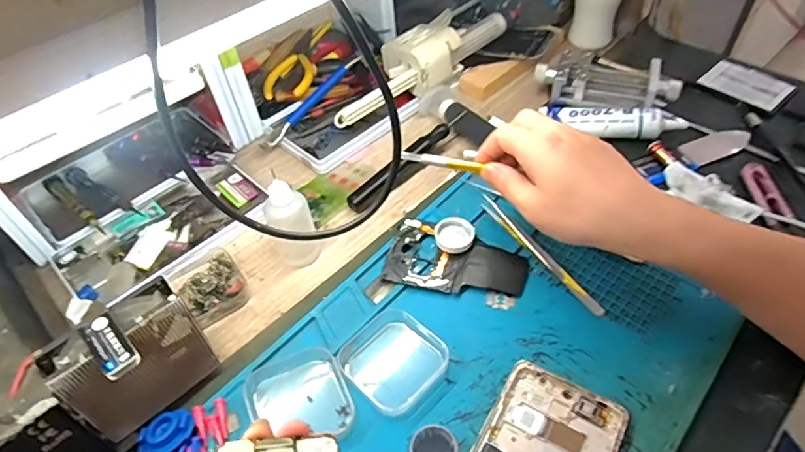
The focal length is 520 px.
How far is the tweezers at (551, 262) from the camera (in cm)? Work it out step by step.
Edges: (484, 200), (604, 315)
Physical size across the line of sight ≈ 13.4 cm
Apparent size = √((604 − 484)² + (315 − 200)²) = 166 px
Distance = focal length × physical size / apparent size = 520 × 13.4 / 166 = 42.0 cm
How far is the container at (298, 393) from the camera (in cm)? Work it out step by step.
Edges: (243, 395), (351, 395)
Physical size across the line of sight ≈ 7.2 cm
Apparent size = 351 − 243 = 108 px
Distance = focal length × physical size / apparent size = 520 × 7.2 / 108 = 34.7 cm
